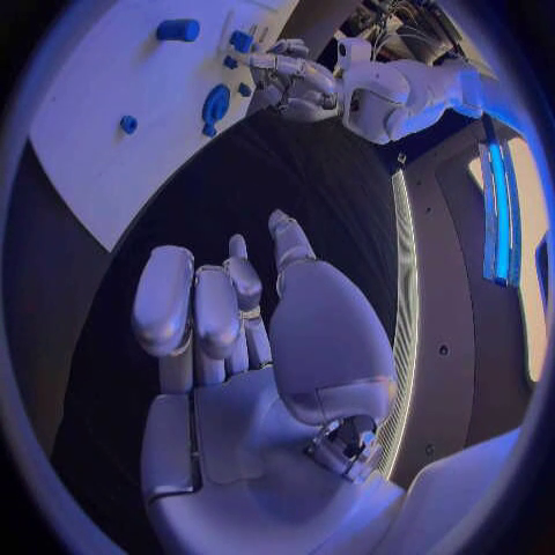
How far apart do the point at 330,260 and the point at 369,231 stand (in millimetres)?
622

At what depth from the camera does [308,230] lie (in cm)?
79.9

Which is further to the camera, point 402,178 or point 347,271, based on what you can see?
point 402,178

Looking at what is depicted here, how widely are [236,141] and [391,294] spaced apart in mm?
1501

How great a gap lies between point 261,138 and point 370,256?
1.021m

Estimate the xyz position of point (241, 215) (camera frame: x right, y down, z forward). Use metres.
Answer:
(-0.138, -0.206, 0.625)

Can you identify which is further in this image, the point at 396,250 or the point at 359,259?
the point at 396,250

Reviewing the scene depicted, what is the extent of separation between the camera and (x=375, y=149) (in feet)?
6.440

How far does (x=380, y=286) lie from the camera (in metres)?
1.086

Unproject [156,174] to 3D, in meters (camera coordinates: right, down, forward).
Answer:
(-0.181, -0.127, 0.180)

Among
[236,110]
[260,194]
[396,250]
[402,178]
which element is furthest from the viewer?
[402,178]

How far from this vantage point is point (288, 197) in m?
0.777

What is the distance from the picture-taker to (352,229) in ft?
3.330

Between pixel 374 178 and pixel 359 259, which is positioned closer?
pixel 359 259

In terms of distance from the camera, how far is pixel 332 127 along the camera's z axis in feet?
4.240

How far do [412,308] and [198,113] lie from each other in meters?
1.918

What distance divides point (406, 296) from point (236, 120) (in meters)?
1.770

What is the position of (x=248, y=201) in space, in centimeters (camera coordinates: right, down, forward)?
(-11.5, -26.6, 65.1)

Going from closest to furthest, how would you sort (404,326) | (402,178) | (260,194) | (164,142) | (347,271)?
(164,142)
(260,194)
(347,271)
(404,326)
(402,178)

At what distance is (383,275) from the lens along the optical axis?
1134 mm

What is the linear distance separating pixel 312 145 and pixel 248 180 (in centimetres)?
70.2

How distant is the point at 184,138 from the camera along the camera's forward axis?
0.190 metres

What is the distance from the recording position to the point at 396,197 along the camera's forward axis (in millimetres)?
1819
